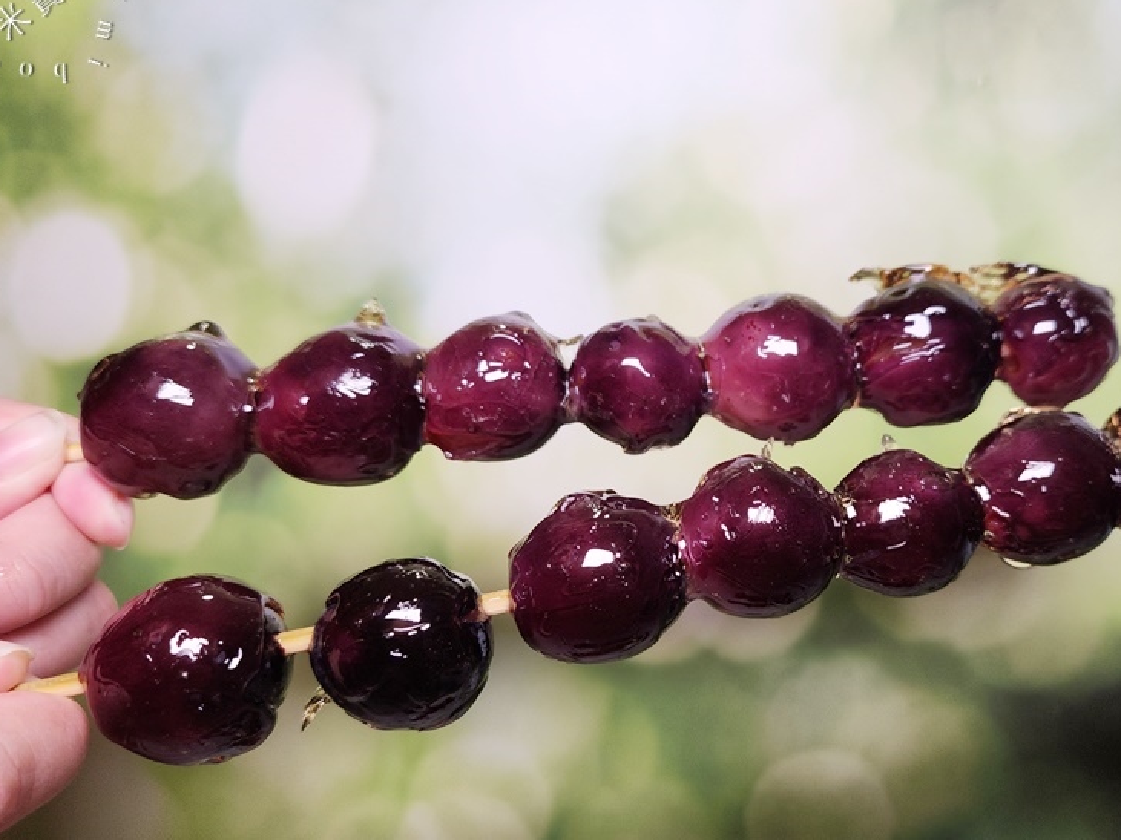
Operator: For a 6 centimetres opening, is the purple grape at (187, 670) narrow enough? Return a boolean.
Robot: true
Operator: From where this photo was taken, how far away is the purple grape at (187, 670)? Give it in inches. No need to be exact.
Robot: 8 inches
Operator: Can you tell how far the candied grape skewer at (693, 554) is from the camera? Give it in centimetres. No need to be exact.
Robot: 21 centimetres
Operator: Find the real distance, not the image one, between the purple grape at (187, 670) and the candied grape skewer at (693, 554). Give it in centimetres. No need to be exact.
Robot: 7 centimetres
